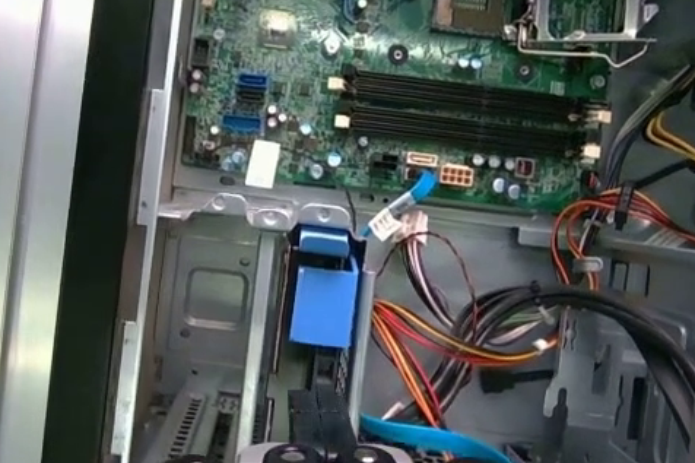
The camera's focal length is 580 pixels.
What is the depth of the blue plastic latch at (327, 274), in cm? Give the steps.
Physical size ≈ 4.0 cm
Edges: (320, 344), (332, 231)
Size in pixels = sqrt((332 - 320)^2 + (344 - 231)^2) = 114 px
Distance = focal length * physical size / size in pixels = 580 * 4.0 / 114 = 20.4 cm
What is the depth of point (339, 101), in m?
0.331
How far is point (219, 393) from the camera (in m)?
0.347
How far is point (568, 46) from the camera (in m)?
0.333
